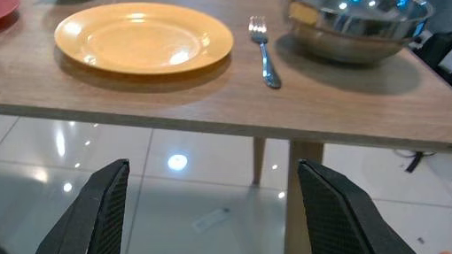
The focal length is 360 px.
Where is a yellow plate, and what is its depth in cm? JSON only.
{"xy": [140, 38], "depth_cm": 44.2}
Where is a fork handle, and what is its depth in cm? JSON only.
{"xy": [272, 80], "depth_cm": 37.2}
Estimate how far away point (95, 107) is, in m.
0.322
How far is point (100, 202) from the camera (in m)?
0.078
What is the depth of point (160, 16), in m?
0.488
